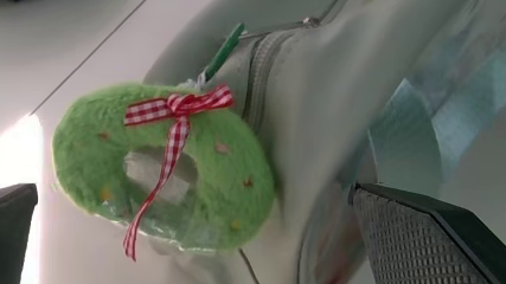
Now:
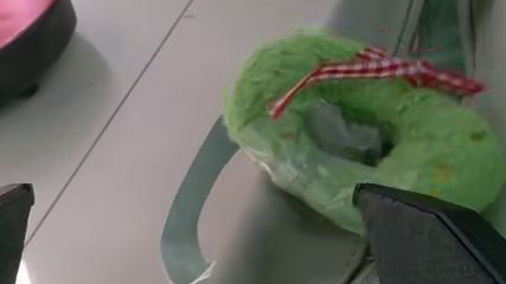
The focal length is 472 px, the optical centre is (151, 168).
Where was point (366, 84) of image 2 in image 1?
moved
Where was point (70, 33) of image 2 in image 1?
out of view
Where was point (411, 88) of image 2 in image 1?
moved
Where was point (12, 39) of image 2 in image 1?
out of view
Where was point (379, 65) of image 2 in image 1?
moved
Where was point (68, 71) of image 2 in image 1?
out of view
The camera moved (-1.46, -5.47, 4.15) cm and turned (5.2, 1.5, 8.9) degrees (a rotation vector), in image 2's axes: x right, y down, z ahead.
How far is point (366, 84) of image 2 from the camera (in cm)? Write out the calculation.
Match in image 1: it moved, so can't triangulate
Depth ≈ 14.1 cm
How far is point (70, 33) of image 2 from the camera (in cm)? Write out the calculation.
Match in image 1: out of view, so can't triangulate
Depth ≈ 42.4 cm
